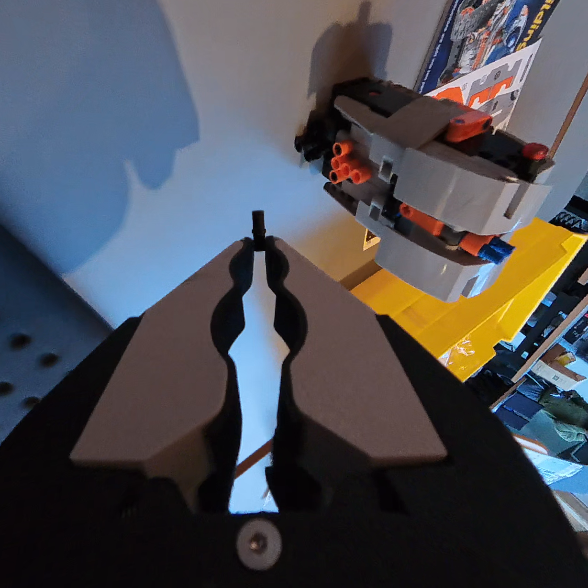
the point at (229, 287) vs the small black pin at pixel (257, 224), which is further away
small black pin at pixel (257, 224)
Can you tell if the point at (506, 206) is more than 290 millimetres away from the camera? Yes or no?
No
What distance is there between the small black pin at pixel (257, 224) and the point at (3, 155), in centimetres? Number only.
10
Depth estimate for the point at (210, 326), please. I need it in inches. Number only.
4
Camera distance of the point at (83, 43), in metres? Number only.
0.13
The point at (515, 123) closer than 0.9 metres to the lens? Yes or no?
Yes
